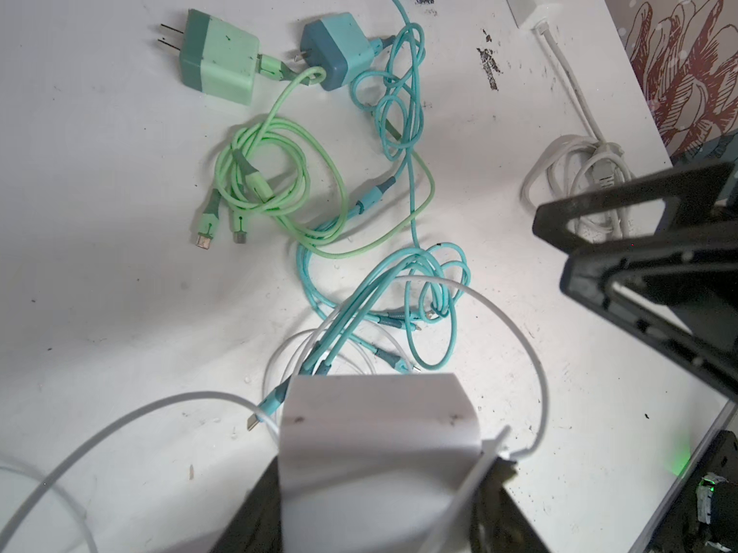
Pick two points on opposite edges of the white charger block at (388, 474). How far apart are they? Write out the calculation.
Physical size ≈ 4.6 cm
Edges: (279, 479), (468, 471)
Size in pixels = sqrt((468 - 279)^2 + (479 - 471)^2) = 189 px
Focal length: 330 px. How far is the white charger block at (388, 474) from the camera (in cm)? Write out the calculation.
Depth = focal length * physical size / size in pixels = 330 * 4.6 / 189 = 8.0 cm
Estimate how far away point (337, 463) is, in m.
0.078
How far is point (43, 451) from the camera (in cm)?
17.3
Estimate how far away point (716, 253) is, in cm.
9.7
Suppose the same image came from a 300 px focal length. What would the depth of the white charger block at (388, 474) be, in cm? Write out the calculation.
Depth = focal length * physical size / size in pixels = 300 * 4.6 / 189 = 7.3 cm
